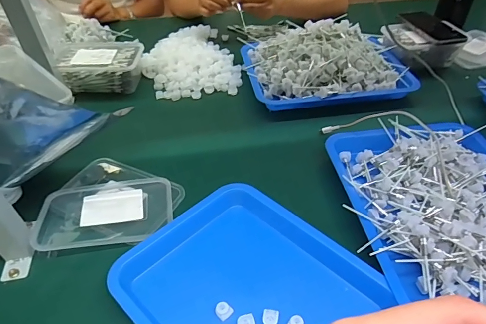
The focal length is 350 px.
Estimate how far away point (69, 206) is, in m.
0.482
